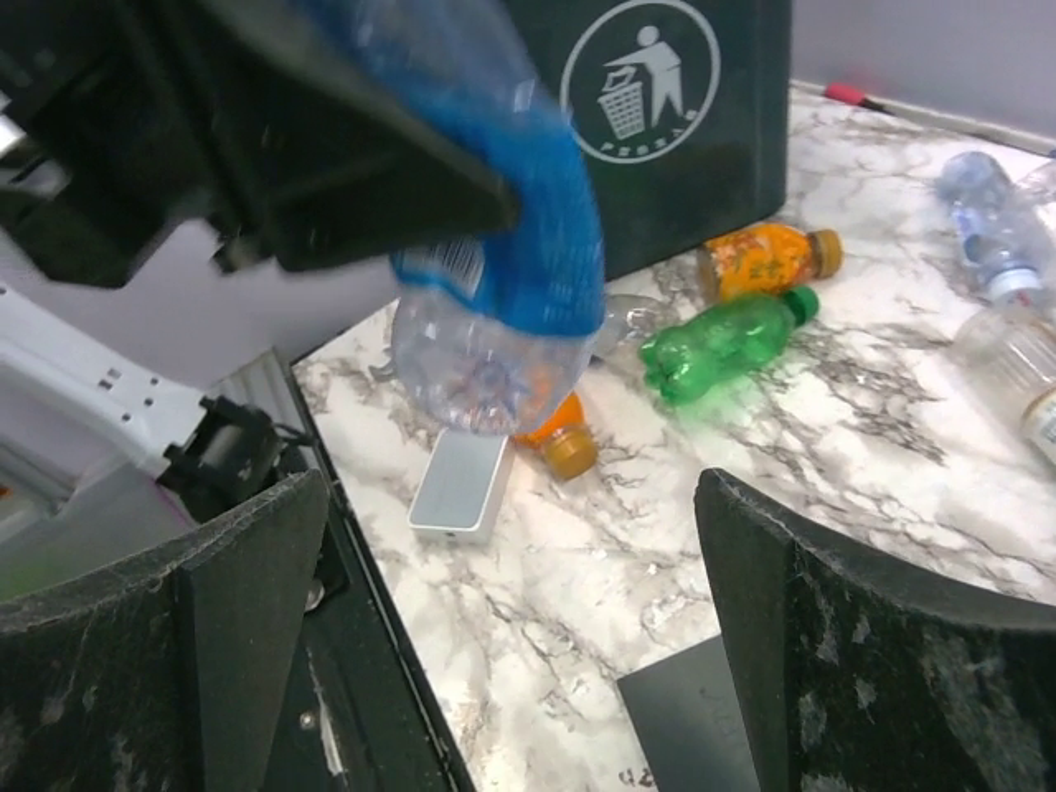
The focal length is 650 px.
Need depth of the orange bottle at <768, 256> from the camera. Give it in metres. 0.550 metres.
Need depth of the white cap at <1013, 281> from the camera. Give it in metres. 0.472 metres.
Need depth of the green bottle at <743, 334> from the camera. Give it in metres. 0.508 metres.
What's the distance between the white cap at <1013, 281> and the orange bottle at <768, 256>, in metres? 0.177 metres.
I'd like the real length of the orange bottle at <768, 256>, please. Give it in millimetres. 121 millimetres.
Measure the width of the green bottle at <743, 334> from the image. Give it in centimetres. 6.1 centimetres.
